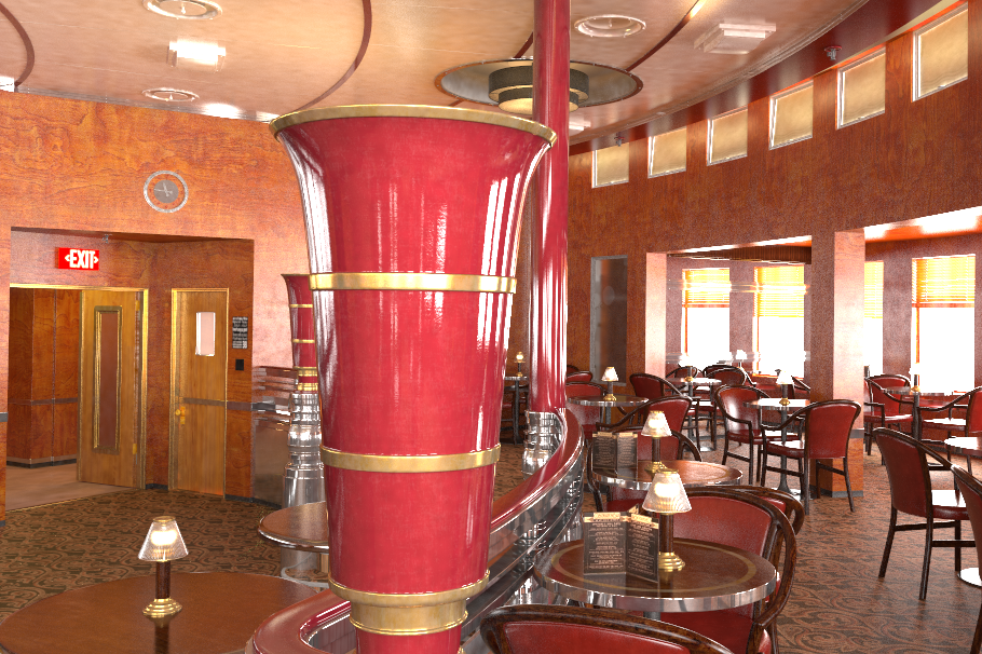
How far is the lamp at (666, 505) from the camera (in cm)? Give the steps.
Opposite edges: (658, 465), (684, 566)
Real size ≈ 27.8 cm
Size in pixels = √((684 - 658)² + (566 - 465)²) = 104 px
Focal length ≈ 960 px
Distance from the camera = focal length × real size / size in pixels = 960 × 27.8 / 104 = 256.6 cm
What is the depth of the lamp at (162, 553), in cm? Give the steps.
Opposite edges: (168, 515), (155, 618)
Real size ≈ 28.3 cm
Size in pixels = √((168 - 155)² + (618 - 515)²) = 104 px
Distance from the camera = focal length × real size / size in pixels = 960 × 28.3 / 104 = 261.2 cm
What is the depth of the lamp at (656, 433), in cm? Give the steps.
Opposite edges: (652, 411), (660, 468)
Real size ≈ 25.1 cm
Size in pixels = √((660 - 652)² + (468 - 411)²) = 58 px
Distance from the camera = focal length × real size / size in pixels = 960 × 25.1 / 58 = 415.4 cm
